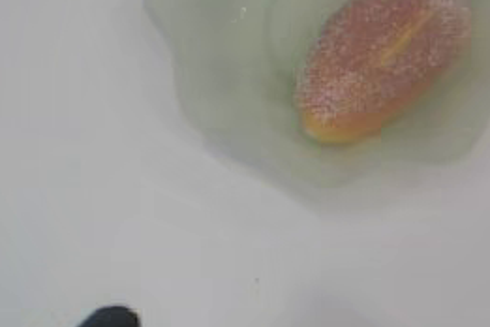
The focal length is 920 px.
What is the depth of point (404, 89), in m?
0.488
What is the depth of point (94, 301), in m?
0.499
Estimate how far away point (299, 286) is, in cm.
50.4
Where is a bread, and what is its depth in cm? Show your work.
Position in the image: (398, 34)
Edges: (333, 15), (415, 98)
Size in the image = √((415 − 333)² + (98 − 15)²) = 117 px
Actual size ≈ 6.2 cm
Distance from the camera = focal length × actual size / size in the image = 920 × 6.2 / 117 = 48.8 cm
